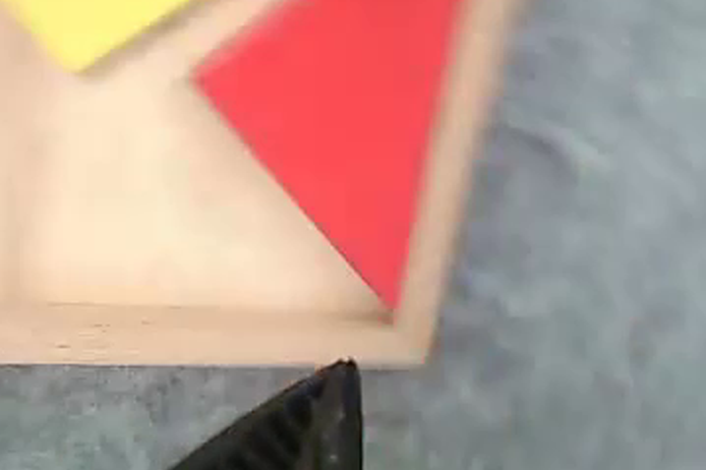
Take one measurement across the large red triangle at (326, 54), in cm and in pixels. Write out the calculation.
True span ≈ 4.2 cm
Edges: (237, 35), (441, 79)
Span in the image = sqrt((441 - 237)^2 + (79 - 35)^2) = 209 px
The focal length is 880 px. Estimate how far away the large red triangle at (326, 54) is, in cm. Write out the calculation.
Depth = focal length * true span / span in the image = 880 * 4.2 / 209 = 17.7 cm
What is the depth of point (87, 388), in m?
0.200
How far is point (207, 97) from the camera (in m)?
0.173
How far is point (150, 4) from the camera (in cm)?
16.8
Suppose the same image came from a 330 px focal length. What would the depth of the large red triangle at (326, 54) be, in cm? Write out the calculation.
Depth = focal length * true span / span in the image = 330 * 4.2 / 209 = 6.6 cm
